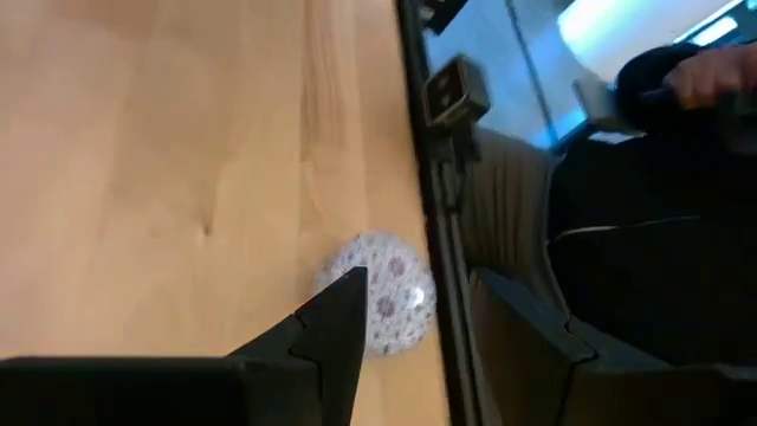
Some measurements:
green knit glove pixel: not in view
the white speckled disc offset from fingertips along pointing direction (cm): 7.1
